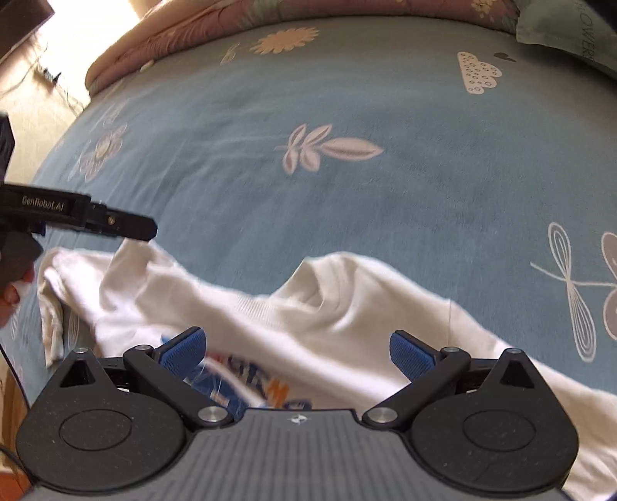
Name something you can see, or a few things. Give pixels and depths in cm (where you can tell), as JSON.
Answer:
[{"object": "white shirt", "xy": [347, 308], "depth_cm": 20.9}, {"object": "bed", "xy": [385, 215], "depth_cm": 24.6}, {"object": "pink floral quilt", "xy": [185, 27]}]

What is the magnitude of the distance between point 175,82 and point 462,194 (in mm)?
654

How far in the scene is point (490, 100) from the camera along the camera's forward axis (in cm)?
26.4

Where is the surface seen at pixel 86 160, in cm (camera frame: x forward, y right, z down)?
(53.6, -52.8, -25.6)

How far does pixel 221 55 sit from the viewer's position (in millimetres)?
532

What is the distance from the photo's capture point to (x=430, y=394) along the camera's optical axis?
6.3cm

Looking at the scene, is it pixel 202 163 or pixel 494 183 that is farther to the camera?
pixel 202 163

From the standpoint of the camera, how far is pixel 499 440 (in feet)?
0.136

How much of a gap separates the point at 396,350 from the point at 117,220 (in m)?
0.174

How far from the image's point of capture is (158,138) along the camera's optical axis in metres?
0.430

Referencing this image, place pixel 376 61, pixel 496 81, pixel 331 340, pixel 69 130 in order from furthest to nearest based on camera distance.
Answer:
pixel 69 130 → pixel 376 61 → pixel 496 81 → pixel 331 340

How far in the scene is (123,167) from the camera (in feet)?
1.416

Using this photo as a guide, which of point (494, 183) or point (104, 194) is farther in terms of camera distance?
point (104, 194)

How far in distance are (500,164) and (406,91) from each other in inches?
6.22

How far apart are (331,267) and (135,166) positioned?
0.398 meters

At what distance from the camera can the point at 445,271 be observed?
211mm

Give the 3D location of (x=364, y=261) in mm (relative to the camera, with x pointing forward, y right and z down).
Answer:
(219, 50, -2)

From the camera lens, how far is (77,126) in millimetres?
754
